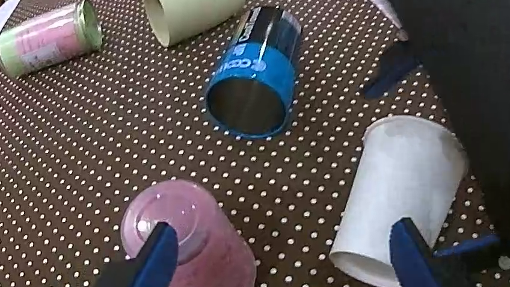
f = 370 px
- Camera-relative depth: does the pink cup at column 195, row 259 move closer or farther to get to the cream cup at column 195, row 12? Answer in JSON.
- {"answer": "farther"}
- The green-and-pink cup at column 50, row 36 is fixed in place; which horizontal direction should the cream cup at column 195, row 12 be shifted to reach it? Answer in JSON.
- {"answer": "left"}
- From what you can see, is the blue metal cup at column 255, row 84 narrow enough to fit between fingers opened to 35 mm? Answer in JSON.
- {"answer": false}
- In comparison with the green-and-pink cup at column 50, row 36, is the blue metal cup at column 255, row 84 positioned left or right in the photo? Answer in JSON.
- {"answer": "right"}
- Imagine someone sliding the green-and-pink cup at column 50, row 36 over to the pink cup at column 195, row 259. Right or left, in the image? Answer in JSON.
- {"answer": "right"}
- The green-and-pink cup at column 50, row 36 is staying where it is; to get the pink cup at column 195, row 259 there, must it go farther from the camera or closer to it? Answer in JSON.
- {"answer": "farther"}
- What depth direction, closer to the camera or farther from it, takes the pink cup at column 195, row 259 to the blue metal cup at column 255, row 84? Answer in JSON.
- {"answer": "farther"}
